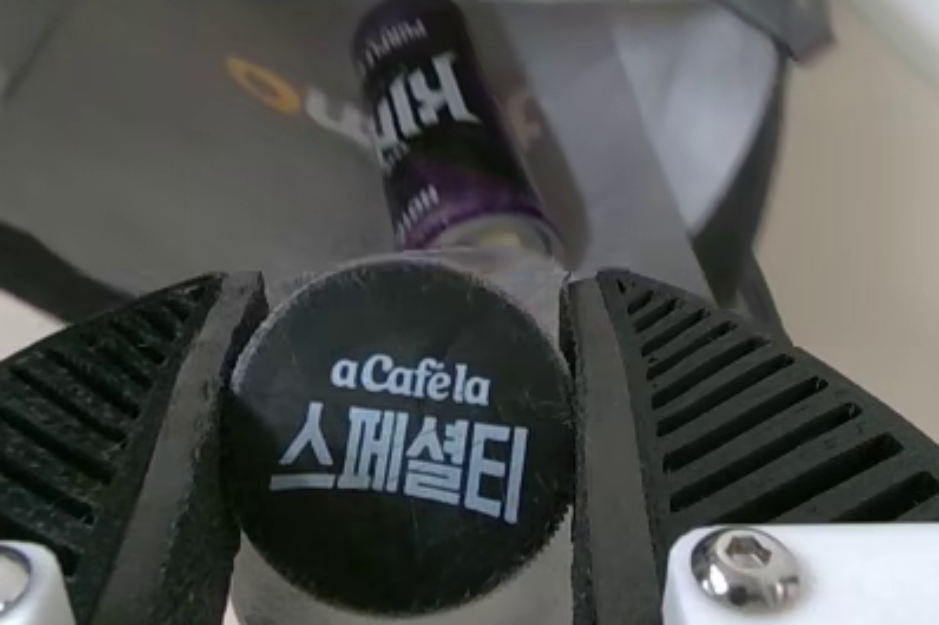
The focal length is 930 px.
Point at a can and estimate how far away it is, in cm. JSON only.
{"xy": [456, 175], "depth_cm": 32.2}
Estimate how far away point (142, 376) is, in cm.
9.5
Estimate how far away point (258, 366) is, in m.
0.095
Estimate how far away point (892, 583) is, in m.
0.062
